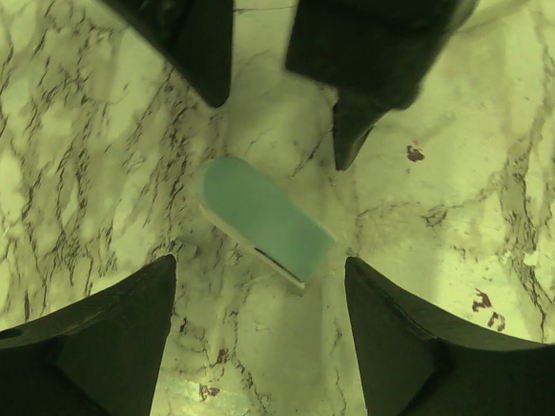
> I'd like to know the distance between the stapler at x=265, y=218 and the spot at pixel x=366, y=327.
Around 5.4 cm
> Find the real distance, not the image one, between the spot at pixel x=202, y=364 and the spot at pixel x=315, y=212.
Around 8.9 cm
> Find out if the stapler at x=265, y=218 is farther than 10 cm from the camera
Yep
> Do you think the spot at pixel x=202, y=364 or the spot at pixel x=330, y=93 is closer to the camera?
The spot at pixel x=202, y=364
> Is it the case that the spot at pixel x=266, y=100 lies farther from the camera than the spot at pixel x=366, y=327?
Yep
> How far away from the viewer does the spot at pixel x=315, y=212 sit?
Around 18.4 cm
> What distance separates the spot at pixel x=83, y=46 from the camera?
Around 19.8 cm
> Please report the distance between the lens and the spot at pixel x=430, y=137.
Around 19.3 cm
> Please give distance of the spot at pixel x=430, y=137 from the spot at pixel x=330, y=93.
Around 5.6 cm
